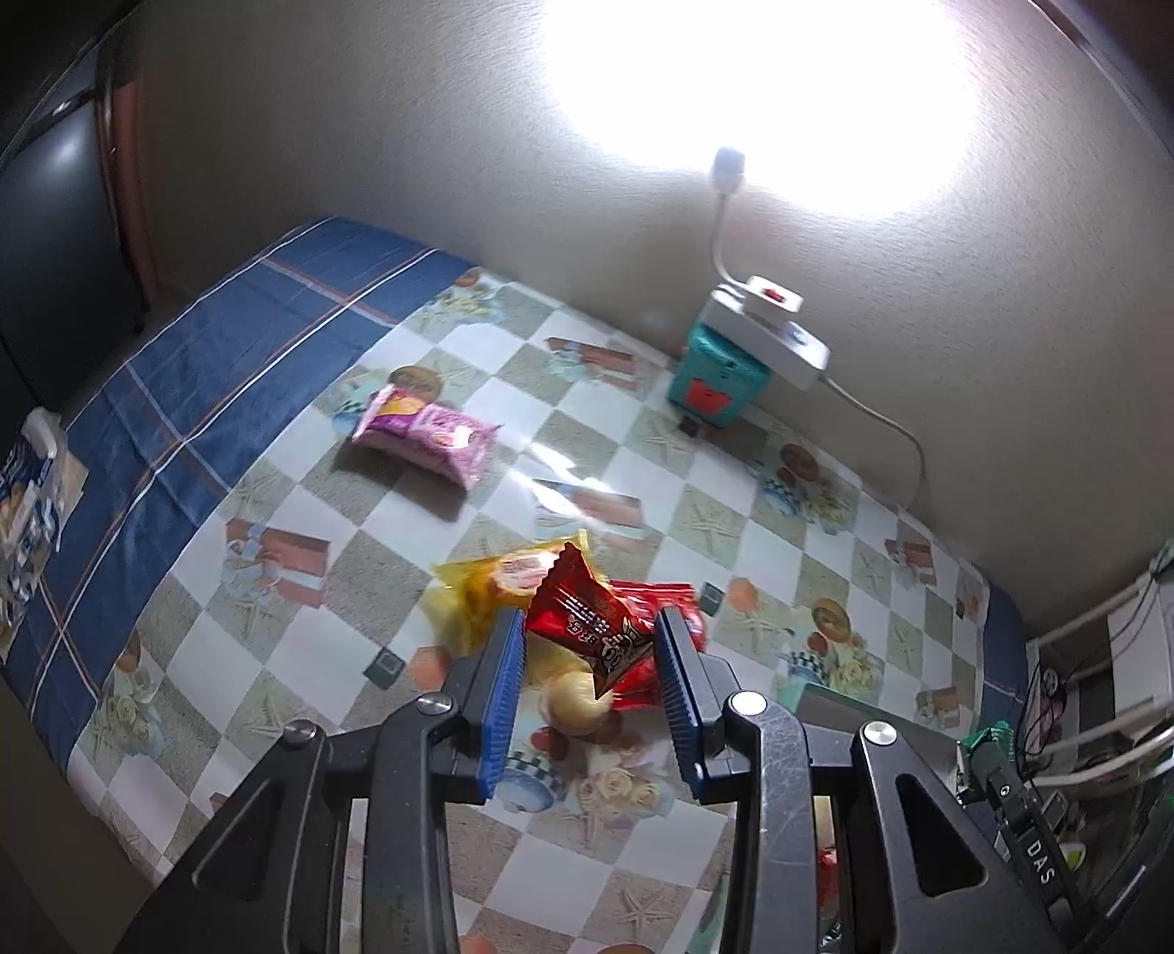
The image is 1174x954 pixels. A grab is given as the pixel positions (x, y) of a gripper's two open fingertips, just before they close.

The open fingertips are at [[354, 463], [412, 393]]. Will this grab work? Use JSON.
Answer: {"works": true}

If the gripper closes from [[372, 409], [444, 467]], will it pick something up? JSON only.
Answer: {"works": false, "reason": "finger_hits_object"}

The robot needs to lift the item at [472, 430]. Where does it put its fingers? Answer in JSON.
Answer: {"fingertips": [[377, 478], [432, 400]]}

